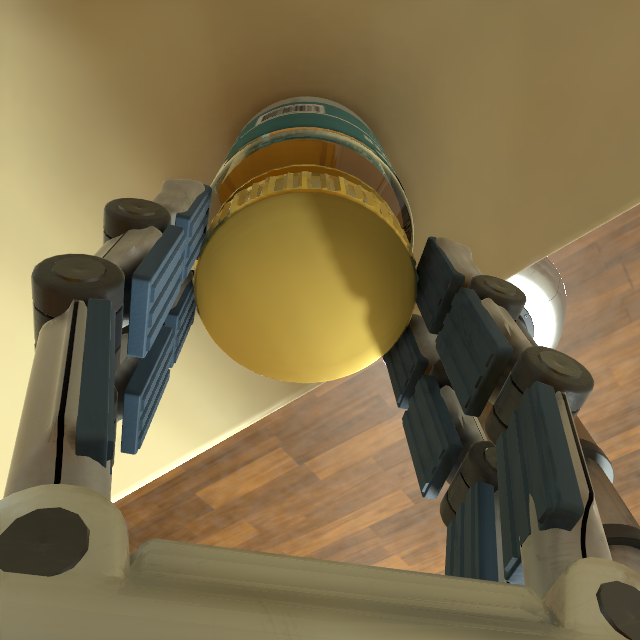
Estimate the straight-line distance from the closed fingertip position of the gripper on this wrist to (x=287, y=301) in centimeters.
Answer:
0.9

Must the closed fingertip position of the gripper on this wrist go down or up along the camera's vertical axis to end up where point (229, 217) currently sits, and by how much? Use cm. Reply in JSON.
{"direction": "up", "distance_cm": 2.5}

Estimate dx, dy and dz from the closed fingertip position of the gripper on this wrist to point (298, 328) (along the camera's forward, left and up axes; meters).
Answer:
(0.012, 0.003, -0.006)

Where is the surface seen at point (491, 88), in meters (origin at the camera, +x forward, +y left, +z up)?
(0.246, -0.083, 0.112)

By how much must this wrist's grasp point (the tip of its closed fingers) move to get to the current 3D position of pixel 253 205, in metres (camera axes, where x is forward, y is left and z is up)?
(-0.010, 0.014, 0.027)

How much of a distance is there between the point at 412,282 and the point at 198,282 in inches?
2.50

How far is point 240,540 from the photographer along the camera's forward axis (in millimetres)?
1840

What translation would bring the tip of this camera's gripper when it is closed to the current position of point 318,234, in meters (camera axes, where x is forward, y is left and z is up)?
(-0.005, -0.004, 0.020)

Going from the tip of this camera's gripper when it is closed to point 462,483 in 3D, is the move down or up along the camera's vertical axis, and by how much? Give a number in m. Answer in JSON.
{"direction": "down", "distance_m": 0.041}

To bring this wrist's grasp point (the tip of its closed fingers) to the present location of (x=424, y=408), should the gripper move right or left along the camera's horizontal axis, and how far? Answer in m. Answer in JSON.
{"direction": "right", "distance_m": 0.032}

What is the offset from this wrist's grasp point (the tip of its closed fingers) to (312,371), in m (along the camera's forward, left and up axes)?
(0.021, -0.002, -0.021)

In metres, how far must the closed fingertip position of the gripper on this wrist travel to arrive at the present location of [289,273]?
0.011

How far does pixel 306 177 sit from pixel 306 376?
6.5 centimetres

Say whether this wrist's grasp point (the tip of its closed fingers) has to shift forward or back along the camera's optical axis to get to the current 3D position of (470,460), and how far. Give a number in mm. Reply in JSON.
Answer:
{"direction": "back", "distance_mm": 33}

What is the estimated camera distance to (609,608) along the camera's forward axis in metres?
0.056

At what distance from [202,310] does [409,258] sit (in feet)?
0.211

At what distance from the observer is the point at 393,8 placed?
0.229 m

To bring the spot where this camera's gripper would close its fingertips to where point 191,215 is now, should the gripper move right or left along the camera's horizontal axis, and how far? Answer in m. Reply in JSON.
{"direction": "left", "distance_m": 0.028}

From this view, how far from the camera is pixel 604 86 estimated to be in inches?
9.73

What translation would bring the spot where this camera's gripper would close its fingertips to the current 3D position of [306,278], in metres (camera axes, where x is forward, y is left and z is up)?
(0.002, 0.000, 0.009)
